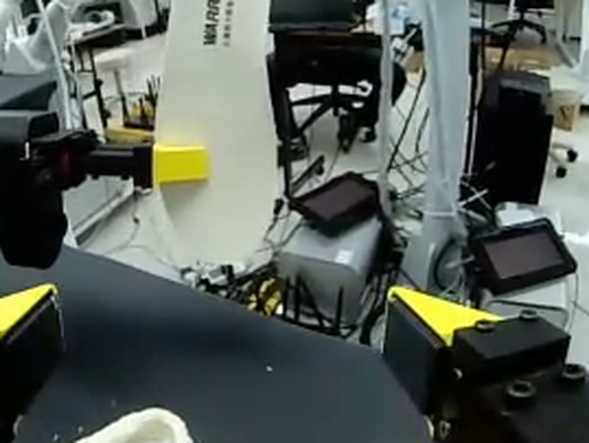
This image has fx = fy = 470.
the surface at column 312, row 235 or the surface at column 255, row 152 nearer camera = The surface at column 255, row 152.
depth to the surface at column 287, row 121 = 2.11 metres.
measured depth of the surface at column 445, row 73 = 0.92 metres.
camera proximity the surface at column 351, row 185 vs the surface at column 128, row 55 = The surface at column 351, row 185.
camera range to the surface at column 5, row 435 = 0.07 metres.
